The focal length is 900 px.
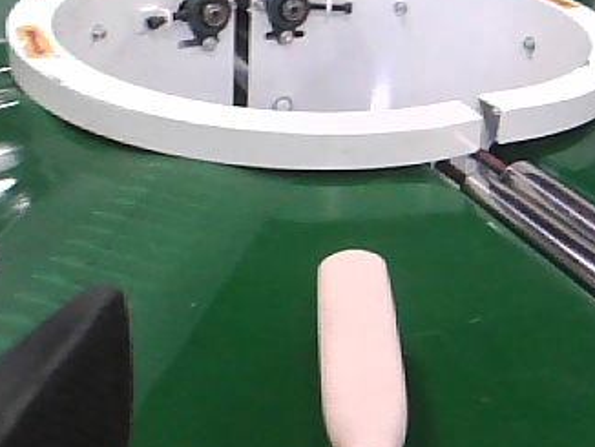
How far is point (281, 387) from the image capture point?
1.619ft

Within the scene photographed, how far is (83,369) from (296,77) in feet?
3.766

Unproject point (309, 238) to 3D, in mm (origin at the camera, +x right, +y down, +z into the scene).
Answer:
(9, 10, 626)

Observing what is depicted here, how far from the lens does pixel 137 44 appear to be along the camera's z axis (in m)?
1.071

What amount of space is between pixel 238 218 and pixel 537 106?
0.286 metres

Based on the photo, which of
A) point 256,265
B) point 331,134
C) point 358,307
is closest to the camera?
point 358,307

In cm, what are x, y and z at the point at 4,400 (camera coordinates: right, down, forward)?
(-2.8, 1.7, 9.2)

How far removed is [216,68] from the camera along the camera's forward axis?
117.2 cm

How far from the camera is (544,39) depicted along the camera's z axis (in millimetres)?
1043

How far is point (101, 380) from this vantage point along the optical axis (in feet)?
0.366

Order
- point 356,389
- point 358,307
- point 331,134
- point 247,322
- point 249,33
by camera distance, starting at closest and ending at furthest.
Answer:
point 356,389 < point 358,307 < point 247,322 < point 331,134 < point 249,33

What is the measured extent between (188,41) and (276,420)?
2.456ft

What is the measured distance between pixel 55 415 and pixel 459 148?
0.652m

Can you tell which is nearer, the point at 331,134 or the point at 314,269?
the point at 314,269

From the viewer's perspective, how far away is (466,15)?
1.139 m

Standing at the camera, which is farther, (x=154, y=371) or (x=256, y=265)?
(x=256, y=265)

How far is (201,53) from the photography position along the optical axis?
115.1 cm

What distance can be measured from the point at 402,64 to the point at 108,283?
28.25 inches

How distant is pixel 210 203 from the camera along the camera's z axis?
0.661 metres

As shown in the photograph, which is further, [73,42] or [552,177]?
[73,42]

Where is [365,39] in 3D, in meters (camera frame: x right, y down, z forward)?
(0.093, -0.250, 1.204)

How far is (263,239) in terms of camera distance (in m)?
0.621

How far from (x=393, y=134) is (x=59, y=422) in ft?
2.006
